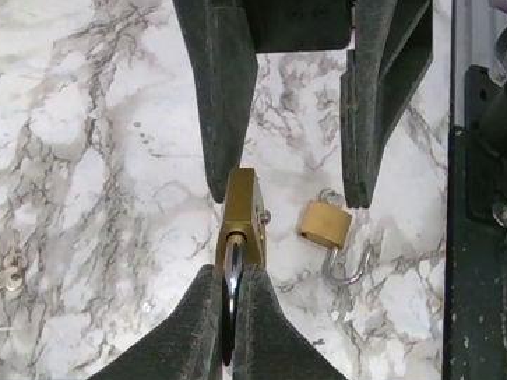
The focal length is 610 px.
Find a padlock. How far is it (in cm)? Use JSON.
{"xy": [326, 222], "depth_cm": 47.5}
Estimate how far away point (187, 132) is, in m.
0.512
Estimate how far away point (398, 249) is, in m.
0.489
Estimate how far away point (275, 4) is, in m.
0.226
